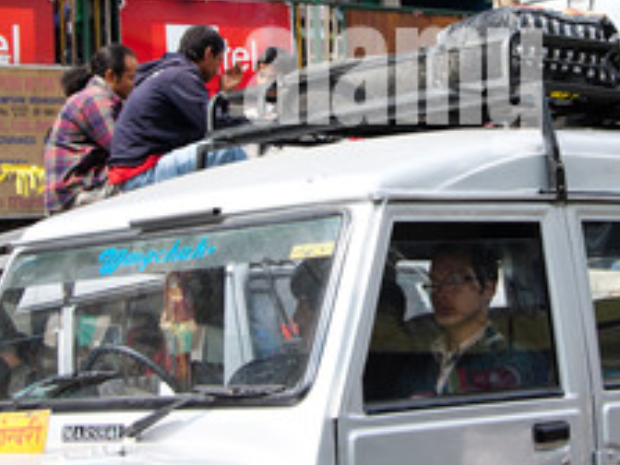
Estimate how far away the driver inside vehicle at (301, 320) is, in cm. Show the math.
Edges: (328, 257), (253, 385)
Real span ≈ 36.5 cm
Span in the image = √((328 - 253)² + (385 - 257)²) = 148 px
Focal length ≈ 1380 px
Distance = focal length · real span / span in the image = 1380 · 36.5 / 148 = 340.3 cm
